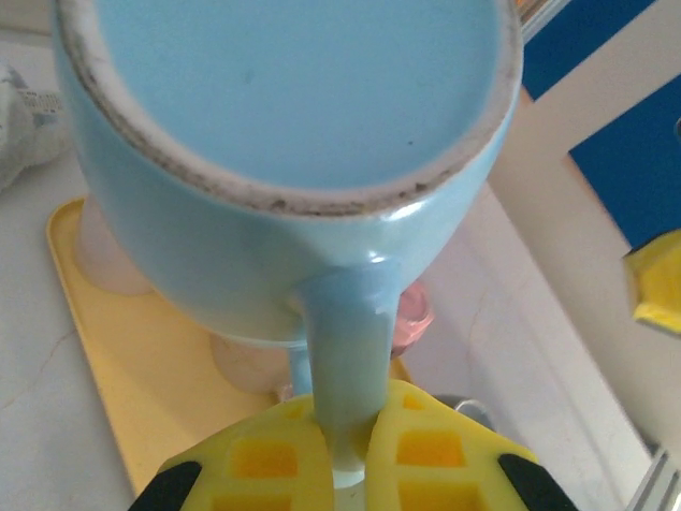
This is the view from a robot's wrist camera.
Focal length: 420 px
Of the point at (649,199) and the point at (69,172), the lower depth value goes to the point at (69,172).
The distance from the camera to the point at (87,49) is six centimetres.
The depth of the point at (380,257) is seven centimetres.
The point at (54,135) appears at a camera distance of thirty-two centimetres.
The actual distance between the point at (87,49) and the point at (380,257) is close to five centimetres.
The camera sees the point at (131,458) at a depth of twenty-nine centimetres.
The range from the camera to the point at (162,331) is thirty-four centimetres.
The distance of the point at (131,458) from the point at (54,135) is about twenty-five centimetres.
